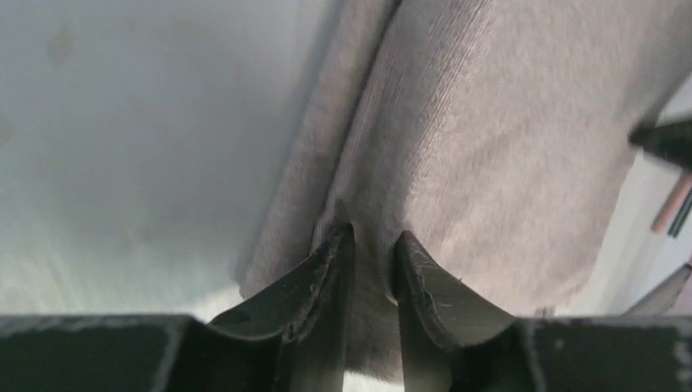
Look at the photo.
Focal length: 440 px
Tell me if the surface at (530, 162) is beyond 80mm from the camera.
yes
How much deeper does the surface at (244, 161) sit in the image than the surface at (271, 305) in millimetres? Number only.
35
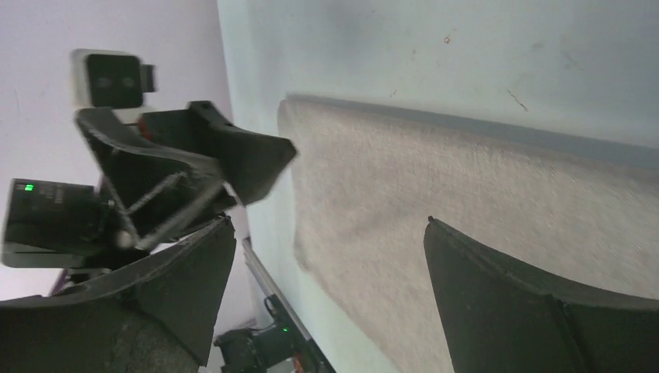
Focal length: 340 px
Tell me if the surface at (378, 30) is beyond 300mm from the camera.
no
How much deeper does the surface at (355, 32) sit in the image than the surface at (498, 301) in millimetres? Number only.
188
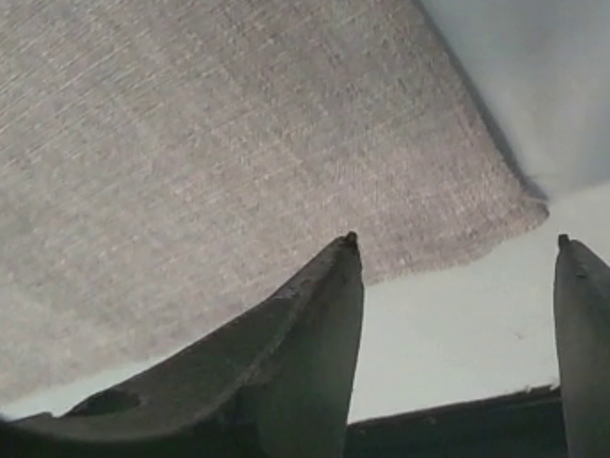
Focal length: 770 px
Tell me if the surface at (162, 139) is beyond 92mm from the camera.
yes
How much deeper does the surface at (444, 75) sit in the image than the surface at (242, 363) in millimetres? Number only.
54
